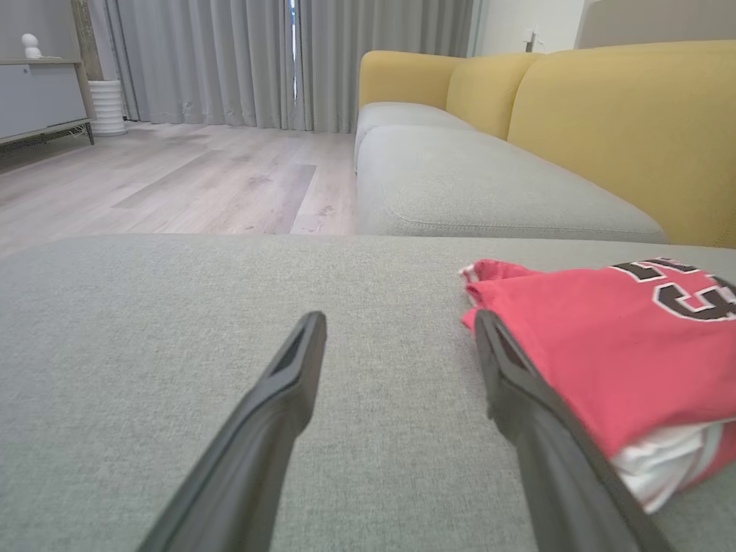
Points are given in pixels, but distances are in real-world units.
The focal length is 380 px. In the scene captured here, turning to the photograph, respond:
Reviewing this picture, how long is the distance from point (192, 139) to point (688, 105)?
2.982 meters

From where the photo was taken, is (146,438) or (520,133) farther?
(520,133)

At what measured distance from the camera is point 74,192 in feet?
5.548

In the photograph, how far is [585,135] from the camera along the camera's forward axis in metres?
1.002

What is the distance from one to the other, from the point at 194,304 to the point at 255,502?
0.250 metres

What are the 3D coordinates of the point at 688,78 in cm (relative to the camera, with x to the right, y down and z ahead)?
(62.3, -38.8, 67.5)

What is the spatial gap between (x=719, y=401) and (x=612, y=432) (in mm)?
66

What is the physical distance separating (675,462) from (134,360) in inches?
11.82

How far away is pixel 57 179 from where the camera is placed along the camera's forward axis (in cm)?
184.6

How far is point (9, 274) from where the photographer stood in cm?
34.3

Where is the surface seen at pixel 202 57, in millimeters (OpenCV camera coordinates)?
(-1380, -1826, 3255)

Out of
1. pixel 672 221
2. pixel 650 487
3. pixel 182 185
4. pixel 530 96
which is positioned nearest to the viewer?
pixel 650 487

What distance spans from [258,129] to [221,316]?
11.297 feet

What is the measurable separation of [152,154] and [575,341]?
8.796 feet

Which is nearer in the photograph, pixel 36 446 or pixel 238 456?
pixel 238 456

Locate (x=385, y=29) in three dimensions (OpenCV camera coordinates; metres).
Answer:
(0.145, -2.062, 3.180)

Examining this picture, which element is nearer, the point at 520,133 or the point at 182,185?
the point at 520,133

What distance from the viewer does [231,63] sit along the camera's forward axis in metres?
3.280

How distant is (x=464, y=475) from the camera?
170 mm

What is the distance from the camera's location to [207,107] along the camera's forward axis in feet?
11.250

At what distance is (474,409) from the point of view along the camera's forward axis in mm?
201

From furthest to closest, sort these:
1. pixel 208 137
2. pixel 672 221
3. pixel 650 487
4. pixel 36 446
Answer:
pixel 208 137 > pixel 672 221 > pixel 36 446 > pixel 650 487

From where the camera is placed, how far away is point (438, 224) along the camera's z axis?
60.4 cm
